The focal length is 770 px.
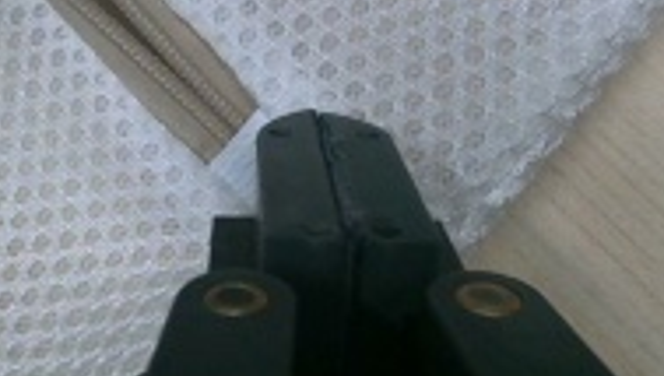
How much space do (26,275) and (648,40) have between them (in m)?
0.10

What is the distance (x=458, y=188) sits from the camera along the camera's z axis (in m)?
0.11

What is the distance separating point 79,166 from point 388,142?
5.0 cm

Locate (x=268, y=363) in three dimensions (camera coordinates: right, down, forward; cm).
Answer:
(-0.5, 1.3, 6.0)

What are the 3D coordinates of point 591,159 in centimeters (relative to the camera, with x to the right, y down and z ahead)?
(3.6, -0.4, 11.1)

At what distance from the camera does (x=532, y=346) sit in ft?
0.21

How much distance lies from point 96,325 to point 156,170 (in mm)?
24

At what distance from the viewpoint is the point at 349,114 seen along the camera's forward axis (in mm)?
105

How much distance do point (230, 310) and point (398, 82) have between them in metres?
0.05

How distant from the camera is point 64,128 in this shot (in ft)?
0.37

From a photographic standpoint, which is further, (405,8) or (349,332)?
(405,8)

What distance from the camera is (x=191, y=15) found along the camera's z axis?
113 mm

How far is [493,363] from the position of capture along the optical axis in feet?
0.20

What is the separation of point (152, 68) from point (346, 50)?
29mm

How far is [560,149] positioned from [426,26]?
25 millimetres

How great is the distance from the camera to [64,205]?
0.11m

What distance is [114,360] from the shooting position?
4.32 inches

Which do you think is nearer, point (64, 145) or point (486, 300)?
point (486, 300)

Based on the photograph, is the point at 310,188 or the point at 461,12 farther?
the point at 461,12

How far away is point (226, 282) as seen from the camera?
70mm

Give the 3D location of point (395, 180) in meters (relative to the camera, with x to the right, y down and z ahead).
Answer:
(0.006, -0.001, 0.082)
